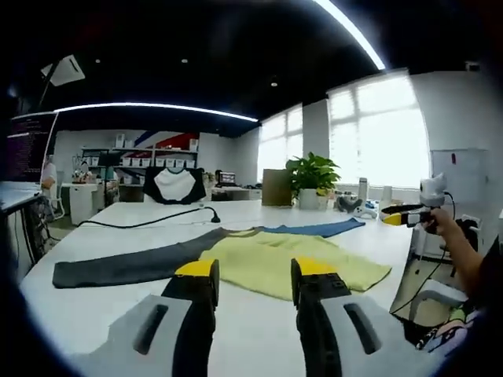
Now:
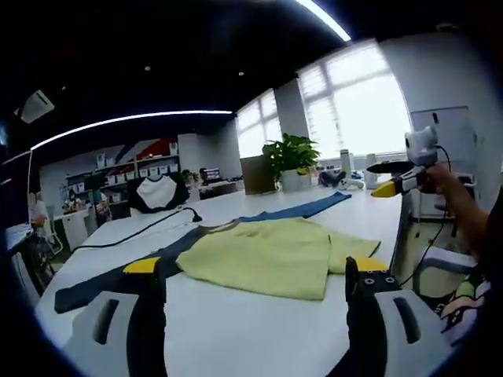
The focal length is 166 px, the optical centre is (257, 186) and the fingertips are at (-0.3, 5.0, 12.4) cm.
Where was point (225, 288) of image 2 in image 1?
[251, 292]
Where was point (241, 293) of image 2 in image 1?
[269, 299]
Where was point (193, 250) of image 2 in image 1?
[216, 250]
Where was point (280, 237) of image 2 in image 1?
[302, 252]
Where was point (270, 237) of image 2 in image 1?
[293, 250]
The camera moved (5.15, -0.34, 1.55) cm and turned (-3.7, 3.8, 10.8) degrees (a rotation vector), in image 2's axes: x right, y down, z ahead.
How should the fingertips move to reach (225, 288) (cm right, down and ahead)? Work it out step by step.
Match in image 1: (251, 292)
Lens distortion: too large to triangulate
Depth ≈ 19.8 cm
Right of the camera ≈ -4.5 cm
Down from the camera ≈ 14.4 cm
Offset = (right, down, depth) − fingertips = (-4.5, 14.4, 19.8) − (-0.3, 5.0, 12.4) = (-4.2, 9.4, 7.4) cm
If I closed now, would that point be between the fingertips? no
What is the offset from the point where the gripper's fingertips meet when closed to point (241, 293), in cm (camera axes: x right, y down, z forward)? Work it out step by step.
Match in image 1: (269, 299)
Lens distortion: too large to triangulate
Depth ≈ 18.5 cm
Right of the camera ≈ -2.1 cm
Down from the camera ≈ 14.1 cm
Offset = (right, down, depth) − fingertips = (-2.1, 14.1, 18.5) − (-0.3, 5.0, 12.4) = (-1.8, 9.1, 6.1) cm
If I closed now, would that point be between the fingertips? no
